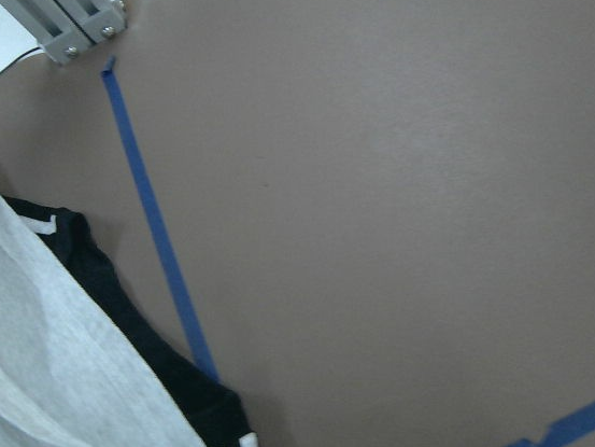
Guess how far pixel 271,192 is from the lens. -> approximately 307 millimeters
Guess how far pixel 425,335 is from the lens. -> approximately 249 millimeters
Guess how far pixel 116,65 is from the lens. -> approximately 391 millimeters
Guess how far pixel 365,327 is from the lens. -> approximately 259 millimeters
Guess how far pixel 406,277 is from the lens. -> approximately 263 millimeters
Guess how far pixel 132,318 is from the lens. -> approximately 298 millimeters
